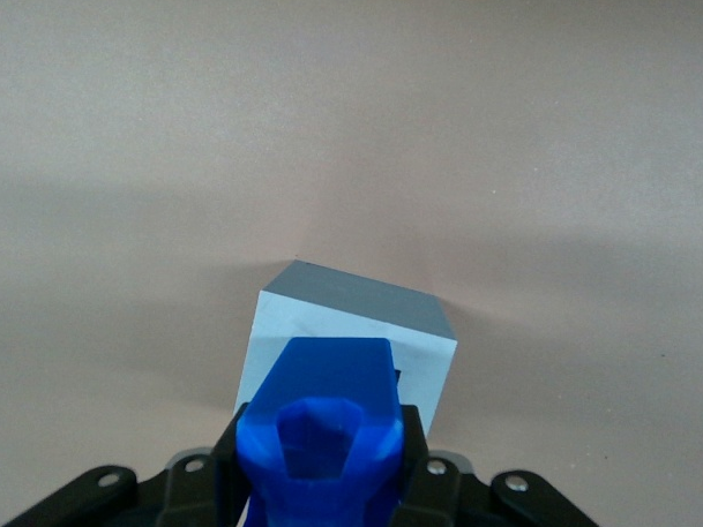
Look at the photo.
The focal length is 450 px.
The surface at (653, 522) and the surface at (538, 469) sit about 8.9 centimeters from each other.
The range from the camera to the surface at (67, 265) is 27.7 centimeters.
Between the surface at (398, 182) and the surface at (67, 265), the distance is 20.9 centimeters.
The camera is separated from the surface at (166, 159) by 26.3 centimeters.
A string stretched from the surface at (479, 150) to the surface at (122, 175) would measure 21.0 centimeters.
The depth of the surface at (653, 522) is 29.2 centimeters.
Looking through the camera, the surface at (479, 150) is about 25.3 centimeters away.
